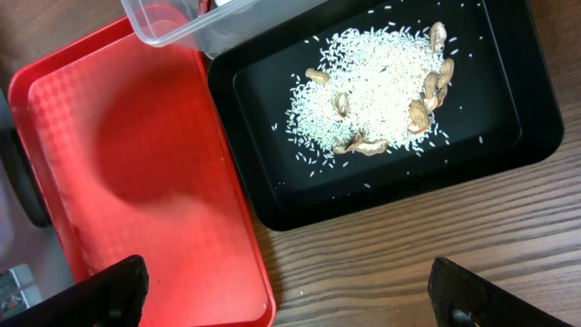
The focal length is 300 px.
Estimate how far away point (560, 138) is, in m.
0.22
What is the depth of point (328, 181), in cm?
31.5
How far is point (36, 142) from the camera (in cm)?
40.9
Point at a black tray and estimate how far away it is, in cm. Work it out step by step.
Position in the image: (501, 90)
Edges: (227, 137), (540, 51)
Apparent size = √((540 − 227)² + (137 − 51)²) = 325 px
True size ≈ 27.2 cm
Depth = focal length × true size / apparent size = 300 × 27.2 / 325 = 25.1 cm
